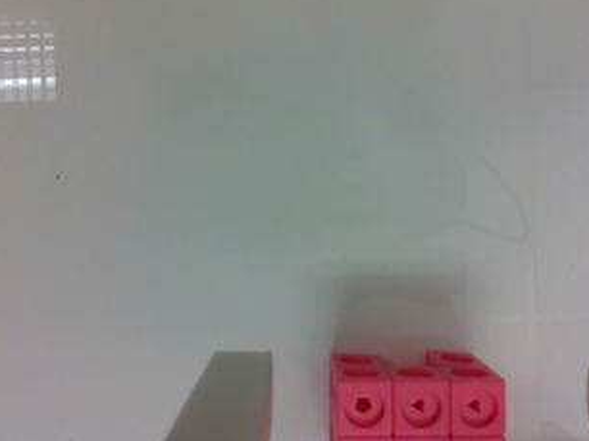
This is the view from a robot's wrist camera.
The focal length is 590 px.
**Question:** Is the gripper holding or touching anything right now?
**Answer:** Nothing that can be seen

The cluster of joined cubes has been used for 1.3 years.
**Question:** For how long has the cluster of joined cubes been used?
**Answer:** It has been used for 1.3 years.

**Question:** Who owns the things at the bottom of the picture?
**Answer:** I can't tell who owns them from the photo.

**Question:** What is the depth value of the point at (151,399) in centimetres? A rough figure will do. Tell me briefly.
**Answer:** Roughly 24 cm from the viewpoint.

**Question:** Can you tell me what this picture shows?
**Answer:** It shows a mostly empty, pale, slightly shiny surface with a group of joined pinkish-red cubes at the bottom and a blurry grey gripper part beside them.

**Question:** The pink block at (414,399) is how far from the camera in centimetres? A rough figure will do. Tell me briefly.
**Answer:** Maybe 21 cm.

